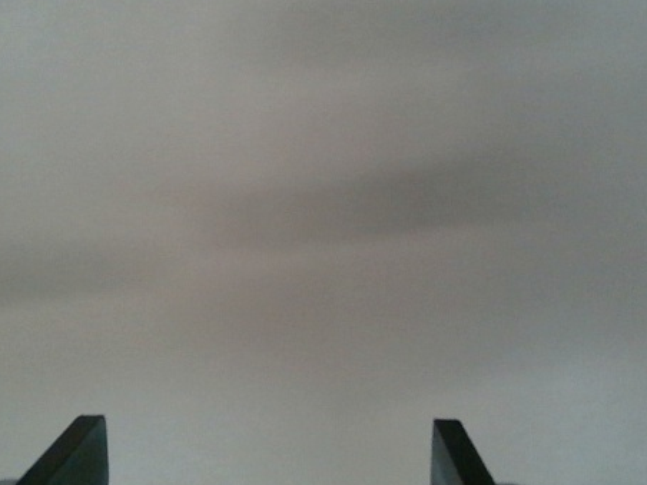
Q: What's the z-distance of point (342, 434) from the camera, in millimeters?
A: 412 millimeters
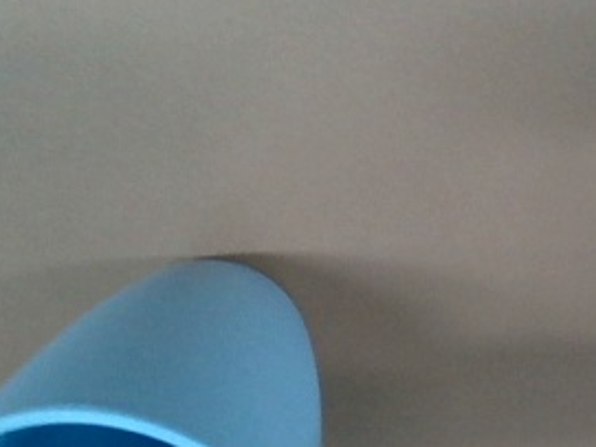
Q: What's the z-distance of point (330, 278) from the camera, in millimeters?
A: 251 millimeters
